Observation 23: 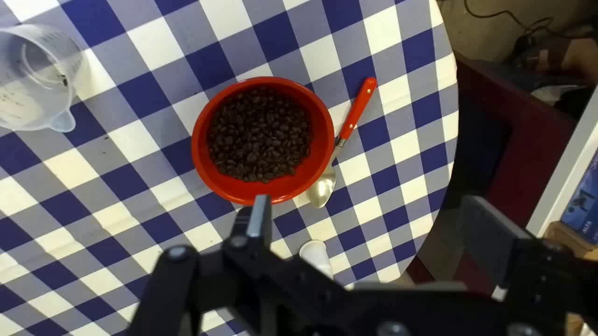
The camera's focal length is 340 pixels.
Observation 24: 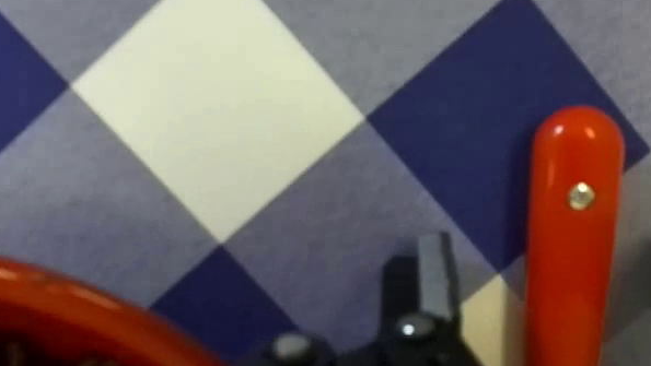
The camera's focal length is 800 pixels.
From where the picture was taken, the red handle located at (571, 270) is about 16cm away.
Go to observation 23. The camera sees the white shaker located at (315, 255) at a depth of 54cm.
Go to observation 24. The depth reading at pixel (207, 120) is 17cm.
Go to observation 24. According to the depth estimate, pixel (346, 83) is 17cm from the camera.
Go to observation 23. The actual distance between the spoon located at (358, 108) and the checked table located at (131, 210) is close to 33cm.
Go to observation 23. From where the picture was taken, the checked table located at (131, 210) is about 46cm away.
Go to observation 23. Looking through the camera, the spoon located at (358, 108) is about 45cm away.
